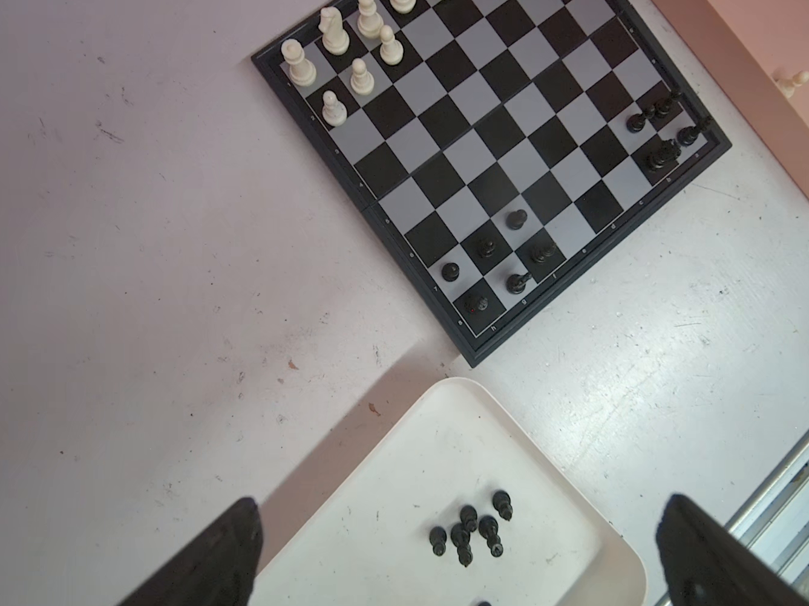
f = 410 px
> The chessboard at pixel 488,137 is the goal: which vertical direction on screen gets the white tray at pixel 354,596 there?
Up
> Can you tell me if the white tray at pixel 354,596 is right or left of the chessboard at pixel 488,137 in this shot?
Left
